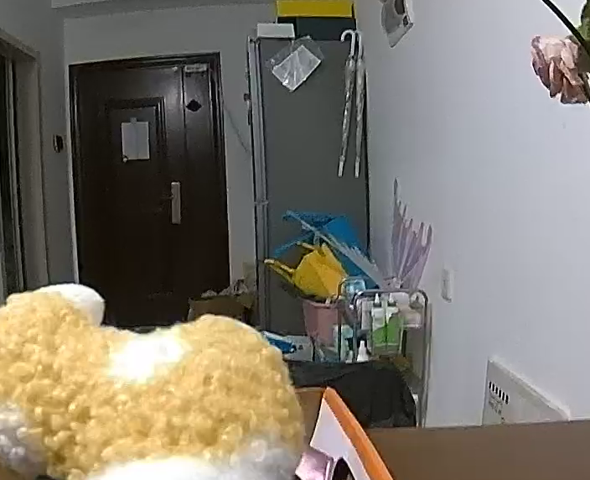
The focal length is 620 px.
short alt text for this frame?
Fuzzy plush in a cluttered room

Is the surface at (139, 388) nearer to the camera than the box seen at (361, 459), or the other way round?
surface at (139, 388)

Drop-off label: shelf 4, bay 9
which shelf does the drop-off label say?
The label says shelf 4.

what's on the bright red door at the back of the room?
The door is dark brown, not bright red, and it has a pale sheet of paper on it.

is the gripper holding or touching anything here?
No gripper or grasp visible

